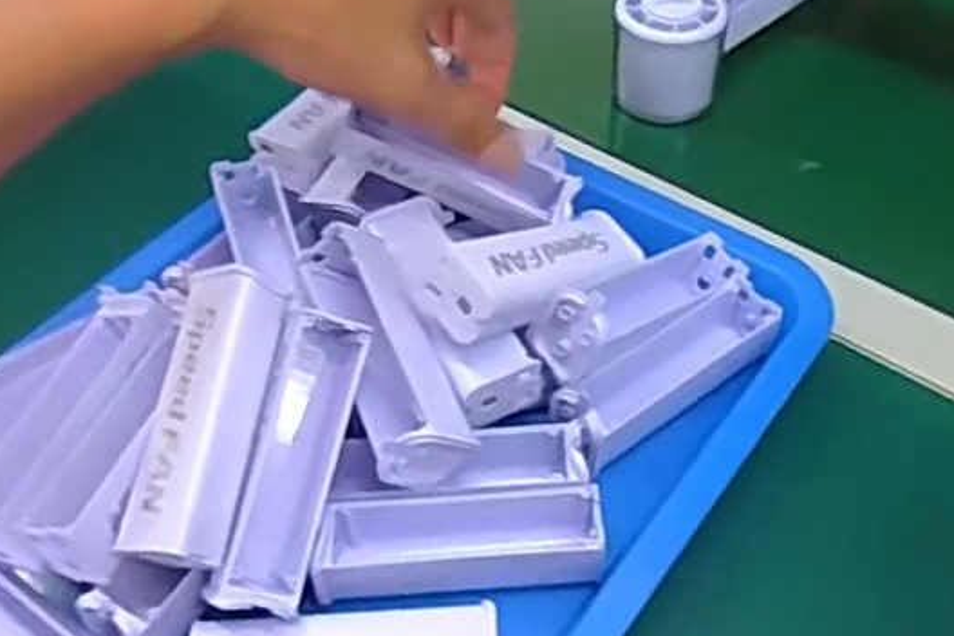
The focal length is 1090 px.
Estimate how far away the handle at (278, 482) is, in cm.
37.7
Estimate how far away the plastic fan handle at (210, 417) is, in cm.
37.1
